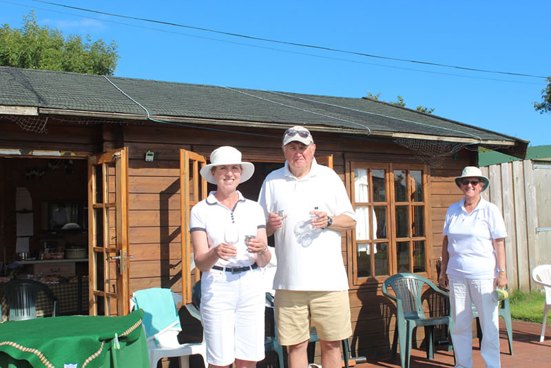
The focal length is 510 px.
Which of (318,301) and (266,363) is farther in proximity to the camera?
(266,363)

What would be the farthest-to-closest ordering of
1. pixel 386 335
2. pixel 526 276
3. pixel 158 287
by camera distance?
pixel 526 276, pixel 386 335, pixel 158 287

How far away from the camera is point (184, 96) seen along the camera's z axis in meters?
5.70

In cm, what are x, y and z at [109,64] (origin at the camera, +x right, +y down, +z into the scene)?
(-617, -443, 1883)

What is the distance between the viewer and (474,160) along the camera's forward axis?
6293 mm

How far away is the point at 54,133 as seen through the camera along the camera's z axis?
4457mm

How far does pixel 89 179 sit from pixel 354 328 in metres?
3.10

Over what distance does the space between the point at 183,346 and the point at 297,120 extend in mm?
2336

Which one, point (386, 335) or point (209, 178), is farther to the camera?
point (386, 335)

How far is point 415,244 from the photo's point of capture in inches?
231

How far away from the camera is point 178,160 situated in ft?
15.8

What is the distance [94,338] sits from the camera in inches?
87.1

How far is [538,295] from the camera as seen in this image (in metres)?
7.77

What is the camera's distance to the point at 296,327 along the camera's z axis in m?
2.88

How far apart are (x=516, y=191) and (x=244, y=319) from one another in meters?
6.41

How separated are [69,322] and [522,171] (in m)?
7.21

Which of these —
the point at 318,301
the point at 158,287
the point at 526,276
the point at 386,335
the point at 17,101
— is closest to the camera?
the point at 318,301

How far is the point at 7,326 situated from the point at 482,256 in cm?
336

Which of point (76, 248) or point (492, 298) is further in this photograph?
point (76, 248)

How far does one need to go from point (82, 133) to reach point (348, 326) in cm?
303

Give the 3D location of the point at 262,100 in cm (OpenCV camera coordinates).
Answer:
(-17, -105, 634)

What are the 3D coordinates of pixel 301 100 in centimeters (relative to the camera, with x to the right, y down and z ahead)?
(36, -116, 711)

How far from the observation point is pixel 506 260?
304 inches
